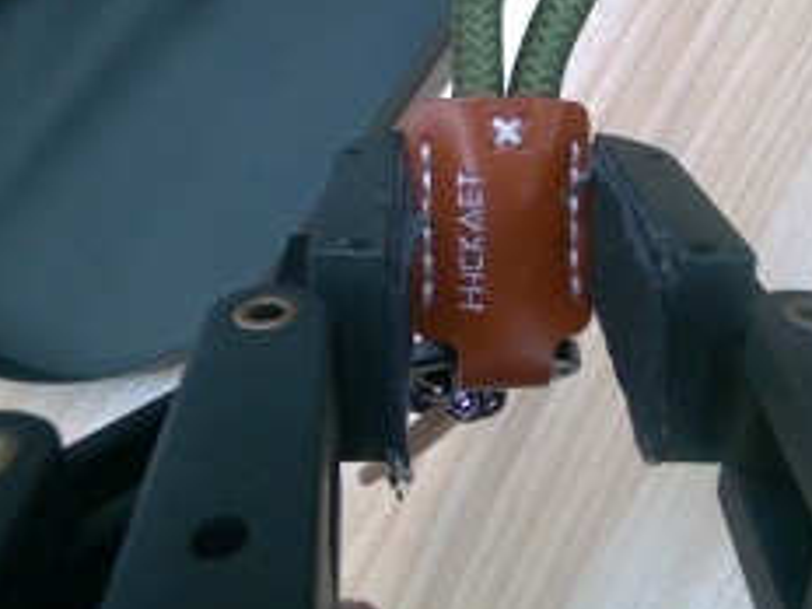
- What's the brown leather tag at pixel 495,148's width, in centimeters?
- 2.1cm
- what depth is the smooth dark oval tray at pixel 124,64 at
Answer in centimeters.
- 27.1cm
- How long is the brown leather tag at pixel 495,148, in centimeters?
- 3.5cm
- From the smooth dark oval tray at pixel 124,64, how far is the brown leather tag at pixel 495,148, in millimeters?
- 223mm
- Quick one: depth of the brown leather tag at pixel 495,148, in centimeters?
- 9.0cm
